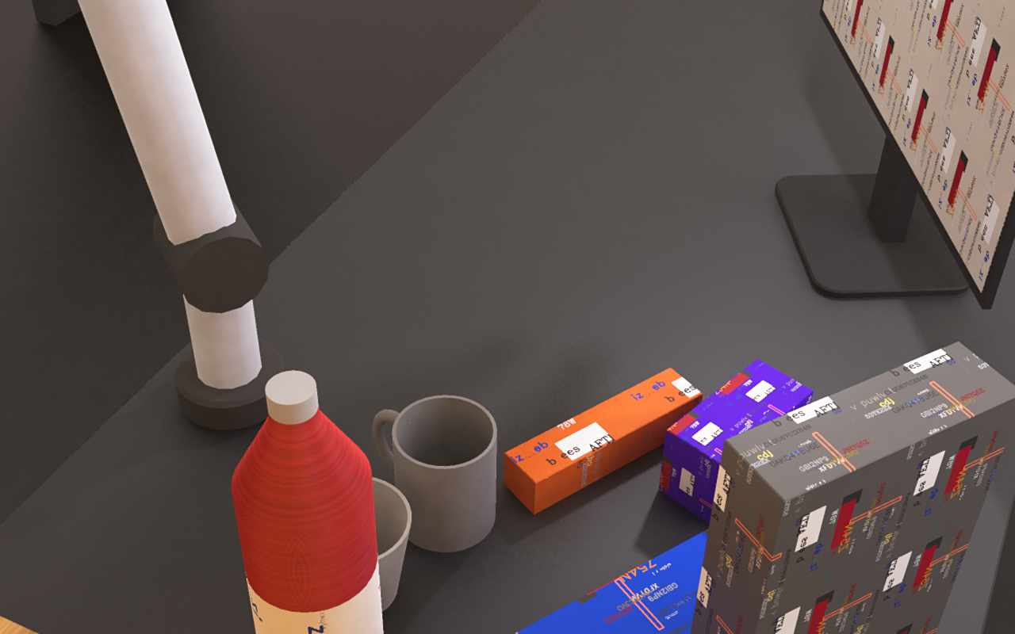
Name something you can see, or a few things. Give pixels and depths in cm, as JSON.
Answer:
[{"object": "box", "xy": [597, 441], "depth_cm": 111.6}, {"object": "mug", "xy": [443, 491], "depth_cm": 102.3}]

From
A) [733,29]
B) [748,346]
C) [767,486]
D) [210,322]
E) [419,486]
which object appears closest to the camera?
[767,486]

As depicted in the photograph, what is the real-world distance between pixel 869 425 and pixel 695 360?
1.588 ft

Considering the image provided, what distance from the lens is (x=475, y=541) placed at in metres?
1.074

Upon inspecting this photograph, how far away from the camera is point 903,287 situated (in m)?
1.340

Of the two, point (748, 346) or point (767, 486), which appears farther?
point (748, 346)

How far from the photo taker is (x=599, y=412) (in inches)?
45.04

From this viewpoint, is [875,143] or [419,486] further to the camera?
[875,143]

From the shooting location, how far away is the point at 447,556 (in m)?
1.066

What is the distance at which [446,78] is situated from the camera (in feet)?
10.616

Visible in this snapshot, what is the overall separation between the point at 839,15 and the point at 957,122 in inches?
14.39

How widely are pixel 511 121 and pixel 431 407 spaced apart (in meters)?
0.621

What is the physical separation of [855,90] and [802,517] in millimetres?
1050

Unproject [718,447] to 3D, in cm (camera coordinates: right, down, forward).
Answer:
(17.5, 10.8, 106.5)

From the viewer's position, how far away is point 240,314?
3.691ft

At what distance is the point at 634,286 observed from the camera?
135.0 cm

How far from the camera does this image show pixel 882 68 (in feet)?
4.449

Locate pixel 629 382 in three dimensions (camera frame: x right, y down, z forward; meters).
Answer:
(0.116, 0.063, 1.235)
